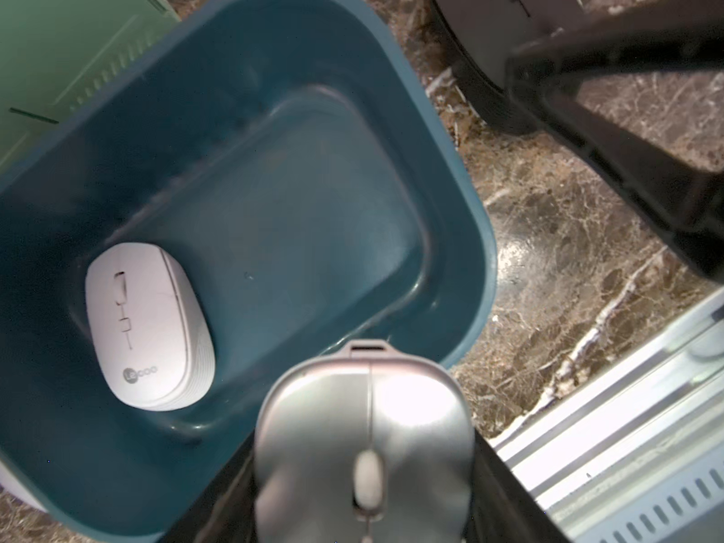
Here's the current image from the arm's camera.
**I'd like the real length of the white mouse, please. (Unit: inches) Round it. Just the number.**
4

